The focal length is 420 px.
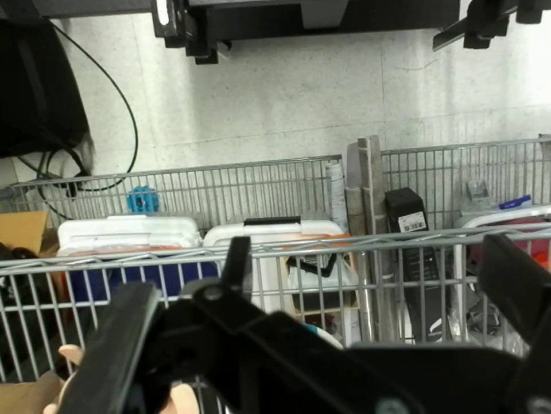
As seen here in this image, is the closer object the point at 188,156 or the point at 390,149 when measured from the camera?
the point at 390,149

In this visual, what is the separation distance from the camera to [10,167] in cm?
111.4

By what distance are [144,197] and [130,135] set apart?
0.586 ft

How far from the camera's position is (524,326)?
0.13 meters

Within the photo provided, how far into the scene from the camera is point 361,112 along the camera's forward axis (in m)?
1.07

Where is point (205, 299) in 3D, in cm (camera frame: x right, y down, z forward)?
(-2.0, 2.6, 12.1)

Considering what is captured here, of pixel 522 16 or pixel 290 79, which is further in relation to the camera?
pixel 290 79

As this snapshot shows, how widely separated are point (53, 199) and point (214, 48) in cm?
91.4

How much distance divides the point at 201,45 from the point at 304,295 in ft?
1.74

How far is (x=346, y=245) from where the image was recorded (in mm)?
412

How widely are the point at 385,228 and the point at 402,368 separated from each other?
0.89 metres

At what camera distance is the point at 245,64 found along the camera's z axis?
1067 millimetres

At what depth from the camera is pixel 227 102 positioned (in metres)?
1.09

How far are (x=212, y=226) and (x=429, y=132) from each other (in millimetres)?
616

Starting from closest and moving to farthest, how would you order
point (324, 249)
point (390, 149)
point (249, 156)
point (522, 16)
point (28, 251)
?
point (522, 16) < point (324, 249) < point (28, 251) < point (390, 149) < point (249, 156)

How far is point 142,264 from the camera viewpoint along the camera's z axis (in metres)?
0.42

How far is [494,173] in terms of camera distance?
0.99 metres

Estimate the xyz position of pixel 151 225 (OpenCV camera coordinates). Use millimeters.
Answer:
(-251, 38, 866)

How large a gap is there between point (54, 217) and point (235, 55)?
0.65 m

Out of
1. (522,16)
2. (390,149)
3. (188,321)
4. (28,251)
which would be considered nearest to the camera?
(188,321)

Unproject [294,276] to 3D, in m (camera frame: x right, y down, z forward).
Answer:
(0.037, 0.133, 0.802)

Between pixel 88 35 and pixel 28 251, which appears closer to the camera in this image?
pixel 28 251

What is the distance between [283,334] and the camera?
9.7 cm
